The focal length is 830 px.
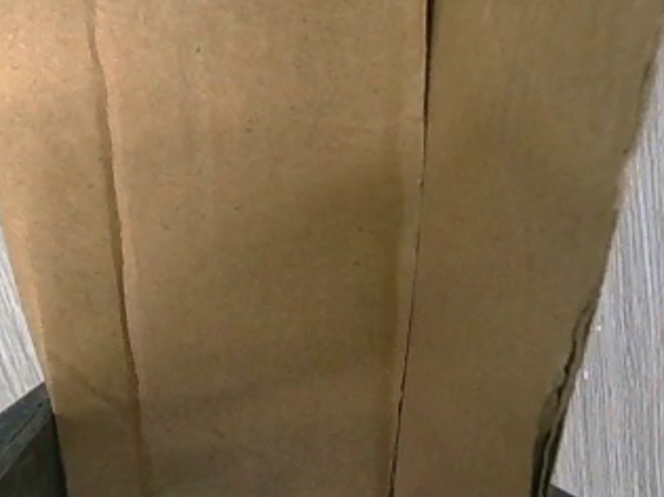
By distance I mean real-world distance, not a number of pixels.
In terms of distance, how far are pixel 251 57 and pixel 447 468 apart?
5.7cm

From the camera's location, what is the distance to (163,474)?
0.123 metres

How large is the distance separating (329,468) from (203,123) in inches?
2.21

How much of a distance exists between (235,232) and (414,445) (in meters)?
0.040

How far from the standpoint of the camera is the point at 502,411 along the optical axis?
8.9 centimetres

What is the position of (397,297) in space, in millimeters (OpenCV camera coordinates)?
(9, 7, 118)

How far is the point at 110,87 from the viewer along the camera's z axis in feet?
0.337

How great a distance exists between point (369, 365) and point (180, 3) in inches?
2.23

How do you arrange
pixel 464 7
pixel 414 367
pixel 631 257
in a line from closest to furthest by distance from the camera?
pixel 464 7, pixel 414 367, pixel 631 257

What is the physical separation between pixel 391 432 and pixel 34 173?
6.4cm

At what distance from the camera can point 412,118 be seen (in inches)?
4.32

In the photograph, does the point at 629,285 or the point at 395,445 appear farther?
the point at 629,285

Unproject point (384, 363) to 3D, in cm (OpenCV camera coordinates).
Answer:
(0.7, 1.7, 12.2)

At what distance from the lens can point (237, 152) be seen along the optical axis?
0.108 m

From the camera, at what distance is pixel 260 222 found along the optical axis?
112 mm

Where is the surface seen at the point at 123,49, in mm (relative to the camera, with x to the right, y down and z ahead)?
(-26, -25, 102)

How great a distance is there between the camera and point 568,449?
0.381m

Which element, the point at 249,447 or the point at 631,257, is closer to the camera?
the point at 249,447

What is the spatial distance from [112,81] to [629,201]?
0.288m

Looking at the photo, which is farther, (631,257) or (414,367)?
(631,257)

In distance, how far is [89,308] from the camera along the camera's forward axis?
0.112 m

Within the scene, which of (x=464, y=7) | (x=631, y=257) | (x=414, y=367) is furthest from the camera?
(x=631, y=257)

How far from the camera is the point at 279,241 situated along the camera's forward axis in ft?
0.371
